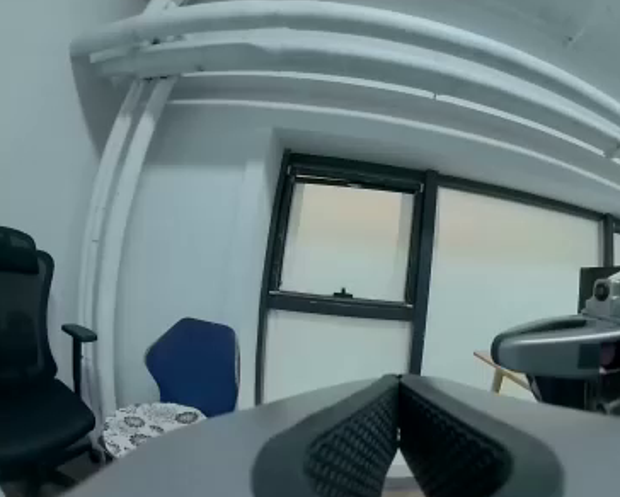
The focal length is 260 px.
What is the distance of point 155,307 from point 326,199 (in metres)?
1.135

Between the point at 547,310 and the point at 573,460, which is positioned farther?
the point at 547,310

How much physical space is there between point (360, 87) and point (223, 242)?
3.419ft

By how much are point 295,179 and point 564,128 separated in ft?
5.267

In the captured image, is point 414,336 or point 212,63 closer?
point 212,63

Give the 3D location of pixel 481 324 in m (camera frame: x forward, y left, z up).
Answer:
(1.353, -1.063, -0.503)

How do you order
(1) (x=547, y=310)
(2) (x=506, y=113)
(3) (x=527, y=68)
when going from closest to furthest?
(3) (x=527, y=68)
(2) (x=506, y=113)
(1) (x=547, y=310)

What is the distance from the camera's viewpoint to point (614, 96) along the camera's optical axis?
3.100ft

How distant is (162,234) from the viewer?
138.3 cm

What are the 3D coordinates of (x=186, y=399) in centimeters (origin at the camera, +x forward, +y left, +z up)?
(102.7, 55.7, -62.4)

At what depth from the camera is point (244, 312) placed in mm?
1300

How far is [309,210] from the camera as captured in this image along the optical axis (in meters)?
1.623

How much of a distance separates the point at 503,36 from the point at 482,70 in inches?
34.45

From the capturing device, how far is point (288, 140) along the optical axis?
1456 millimetres

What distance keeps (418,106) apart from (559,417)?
1.503 meters

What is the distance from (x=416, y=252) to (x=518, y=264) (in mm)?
774

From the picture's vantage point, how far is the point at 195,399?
1.016 m

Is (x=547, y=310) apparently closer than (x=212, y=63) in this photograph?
No

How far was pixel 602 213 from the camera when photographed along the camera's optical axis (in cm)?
121.6

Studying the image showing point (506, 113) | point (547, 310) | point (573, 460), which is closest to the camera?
point (573, 460)

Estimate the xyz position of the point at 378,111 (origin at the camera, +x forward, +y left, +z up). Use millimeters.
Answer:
(1272, -340, 756)

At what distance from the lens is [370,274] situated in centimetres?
153.1

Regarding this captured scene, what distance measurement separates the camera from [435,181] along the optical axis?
141.7 centimetres
